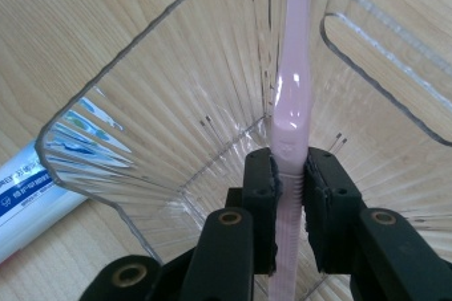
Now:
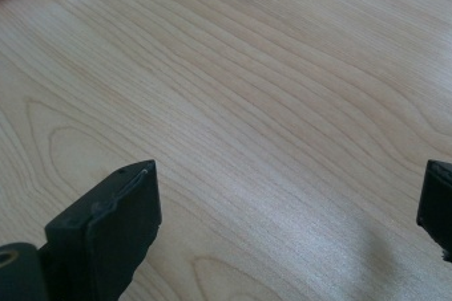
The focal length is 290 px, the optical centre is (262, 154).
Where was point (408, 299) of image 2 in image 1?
out of view
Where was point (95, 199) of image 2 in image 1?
on the gripper
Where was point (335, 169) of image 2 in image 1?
out of view
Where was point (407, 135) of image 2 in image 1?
out of view
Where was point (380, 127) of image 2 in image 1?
out of view
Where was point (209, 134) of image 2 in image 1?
out of view
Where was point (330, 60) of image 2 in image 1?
out of view
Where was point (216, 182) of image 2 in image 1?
out of view
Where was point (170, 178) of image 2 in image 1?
out of view
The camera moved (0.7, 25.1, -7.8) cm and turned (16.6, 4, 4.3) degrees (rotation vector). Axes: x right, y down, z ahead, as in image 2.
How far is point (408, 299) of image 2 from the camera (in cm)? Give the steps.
Match in image 1: out of view, so can't triangulate
Depth ≈ 10.5 cm
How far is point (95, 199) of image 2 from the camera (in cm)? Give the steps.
Match in image 1: it moves with the camera, so can't triangulate
Depth ≈ 6.8 cm
